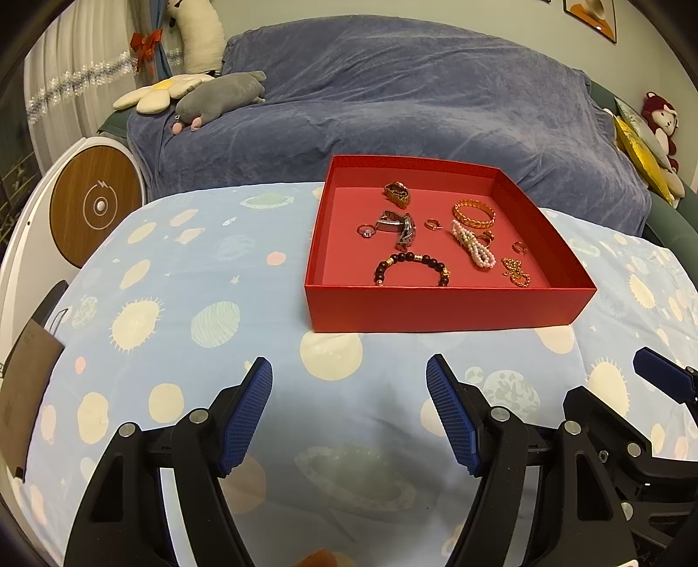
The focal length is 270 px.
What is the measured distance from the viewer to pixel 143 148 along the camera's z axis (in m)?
0.725

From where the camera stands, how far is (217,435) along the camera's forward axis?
2.53 inches

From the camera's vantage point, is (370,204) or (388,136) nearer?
(370,204)

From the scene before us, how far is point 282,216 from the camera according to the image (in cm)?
31.1

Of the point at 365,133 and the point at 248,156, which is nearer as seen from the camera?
the point at 365,133

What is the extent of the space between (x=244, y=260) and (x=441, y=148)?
0.691 metres

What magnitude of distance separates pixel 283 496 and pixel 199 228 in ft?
1.034

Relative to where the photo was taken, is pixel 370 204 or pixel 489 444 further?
pixel 370 204

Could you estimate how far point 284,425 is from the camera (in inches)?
6.06

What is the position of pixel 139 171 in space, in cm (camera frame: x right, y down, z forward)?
(-83.9, -48.5, 75.0)

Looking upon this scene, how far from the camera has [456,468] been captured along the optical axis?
0.131 meters

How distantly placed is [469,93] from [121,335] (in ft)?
4.270

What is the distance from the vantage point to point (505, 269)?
24.6cm

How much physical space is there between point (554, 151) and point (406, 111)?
539 mm

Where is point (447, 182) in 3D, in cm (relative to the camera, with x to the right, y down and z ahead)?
(13.7, -15.6, 34.3)

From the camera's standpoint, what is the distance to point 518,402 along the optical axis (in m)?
0.156

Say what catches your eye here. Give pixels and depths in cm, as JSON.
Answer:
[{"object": "red tray", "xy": [441, 308], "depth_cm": 17.6}]

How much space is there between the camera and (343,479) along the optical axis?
0.131 meters
